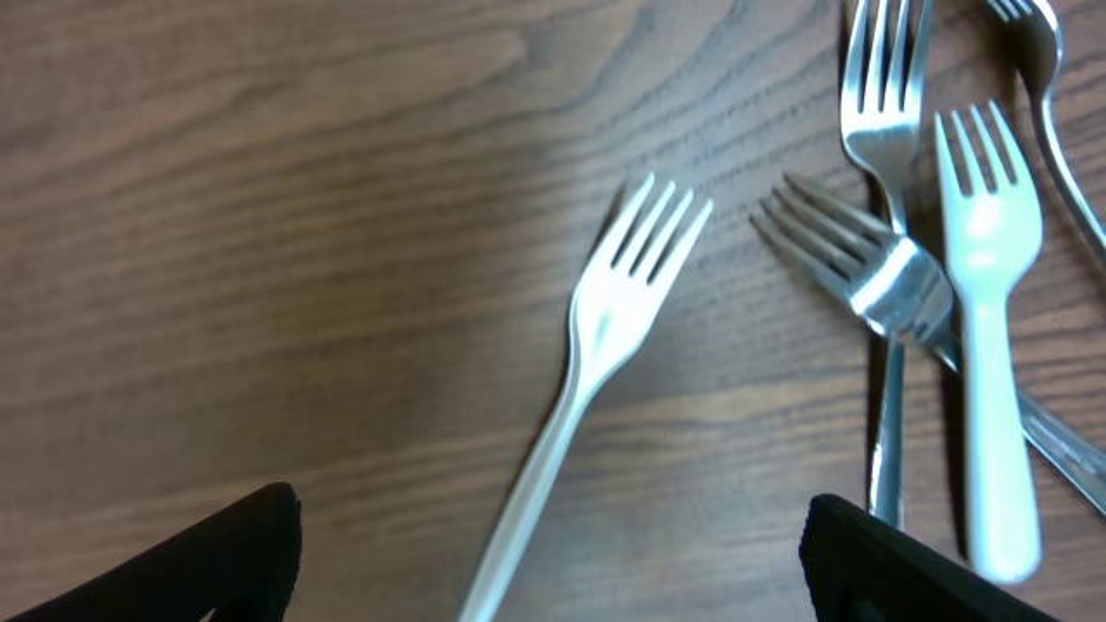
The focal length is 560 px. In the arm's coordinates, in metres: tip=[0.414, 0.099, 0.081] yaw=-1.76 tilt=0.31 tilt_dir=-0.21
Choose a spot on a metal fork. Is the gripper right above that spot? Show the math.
Metal fork: pixel (640, 256)
Where the gripper would land: (549, 376)
Offset right in the image ≈ 0.028 m
Offset up in the image ≈ 0.039 m
Image right, in the arm's axes = (cos(yaw), sin(yaw)) = (cos(-1.76), sin(-1.76)) = (-0.188, -0.982)
Image up, in the arm's axes = (-sin(yaw), cos(yaw)) = (0.982, -0.188)
Move = offset right × image right + offset up × image up = 0.028 × (-0.188, -0.982) + 0.039 × (0.982, -0.188) = (0.033, -0.035) m
Target = tip + move = (0.414, 0.099) + (0.033, -0.035) = (0.447, 0.064) m
Distance to move = √(0.033² + (-0.035)²) = 0.048 m
Lined up (within 0.02 m)? 0.048 ≥ 0.02, so no
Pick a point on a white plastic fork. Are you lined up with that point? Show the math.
White plastic fork: pixel (992, 216)
Where the gripper would land: (549, 376)
Offset right in the image ≈ 0.123 m
Offset up in the image ≈ 0.052 m
Image right, in the arm's axes = (cos(yaw), sin(yaw)) = (cos(-1.76), sin(-1.76)) = (-0.188, -0.982)
Image up, in the arm's axes = (-sin(yaw), cos(yaw)) = (0.982, -0.188)
Move = offset right × image right + offset up × image up = 0.123 × (-0.188, -0.982) + 0.052 × (0.982, -0.188) = (0.028, -0.131) m
Target = tip + move = (0.414, 0.099) + (0.028, -0.131) = (0.442, -0.032) m
Distance to move = √(0.028² + (-0.131)²) = 0.134 m
Lined up (within 0.02 m)? 0.134 ≥ 0.02, so no
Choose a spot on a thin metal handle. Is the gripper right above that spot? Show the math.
Thin metal handle: pixel (1077, 204)
Where the gripper would land: (549, 376)
Offset right in the image ≈ 0.165 m
Offset up in the image ≈ 0.057 m
Image right, in the arm's axes = (cos(yaw), sin(yaw)) = (cos(-1.76), sin(-1.76)) = (-0.188, -0.982)
Image up, in the arm's axes = (-sin(yaw), cos(yaw)) = (0.982, -0.188)
Move = offset right × image right + offset up × image up = 0.165 × (-0.188, -0.982) + 0.057 × (0.982, -0.188) = (0.025, -0.173) m
Target = tip + move = (0.414, 0.099) + (0.025, -0.173) = (0.439, -0.074) m
Distance to move = √(0.025² + (-0.173)²) = 0.175 m
Lined up (within 0.02 m)? 0.175 ≥ 0.02, so no
